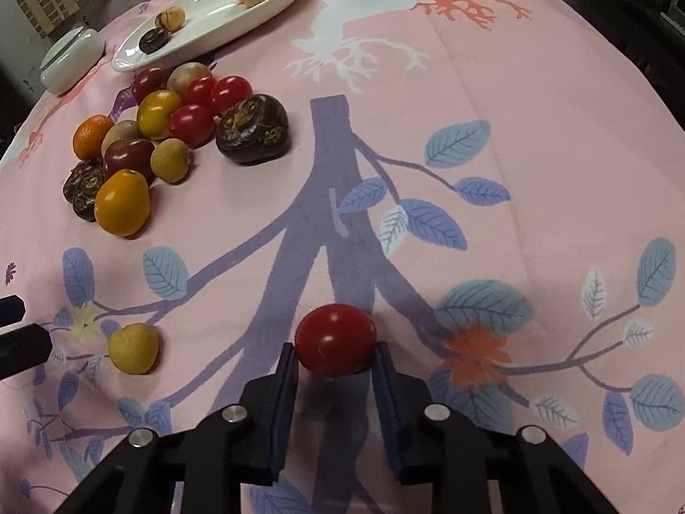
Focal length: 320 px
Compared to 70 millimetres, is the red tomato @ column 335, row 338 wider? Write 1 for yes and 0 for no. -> 0
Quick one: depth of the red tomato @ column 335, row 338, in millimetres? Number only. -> 112
